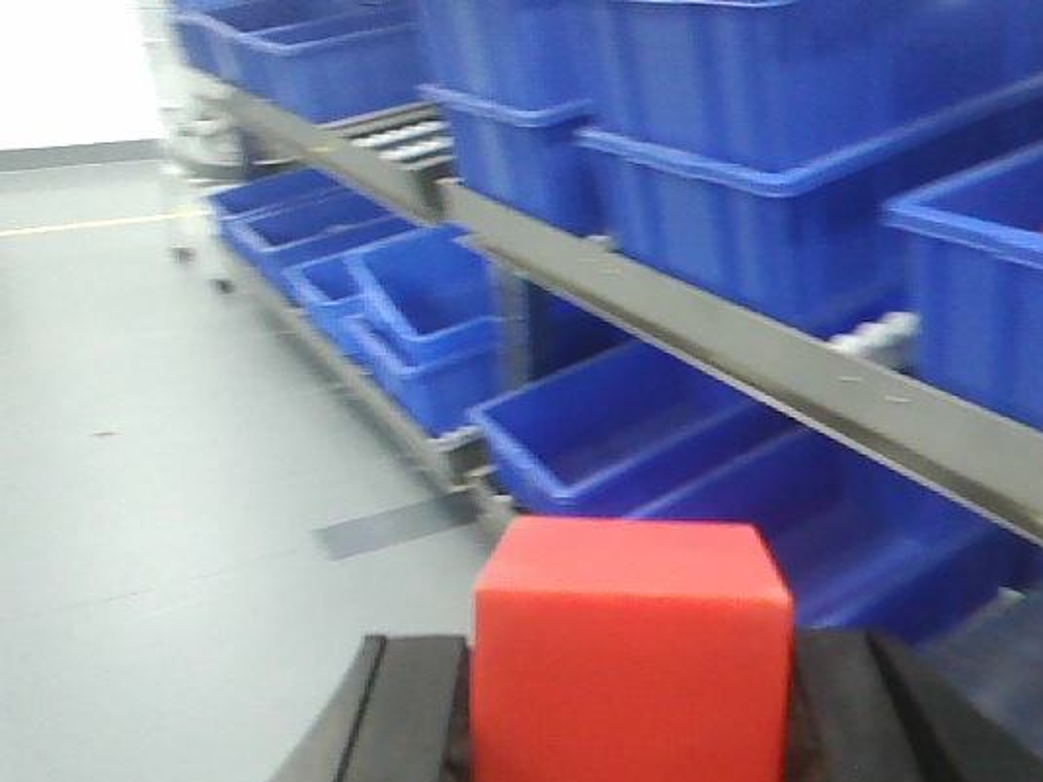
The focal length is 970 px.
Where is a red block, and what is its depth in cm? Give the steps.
Pixel: (630, 654)
Opposite edges: (472, 694), (783, 708)
Size in the image = √((783 - 472)² + (708 - 694)²) = 311 px
Actual size ≈ 3.5 cm
Distance from the camera = focal length × actual size / size in the image = 970 × 3.5 / 311 = 10.9 cm
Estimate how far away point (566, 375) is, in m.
1.725
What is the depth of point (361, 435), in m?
2.522
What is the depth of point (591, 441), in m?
1.813
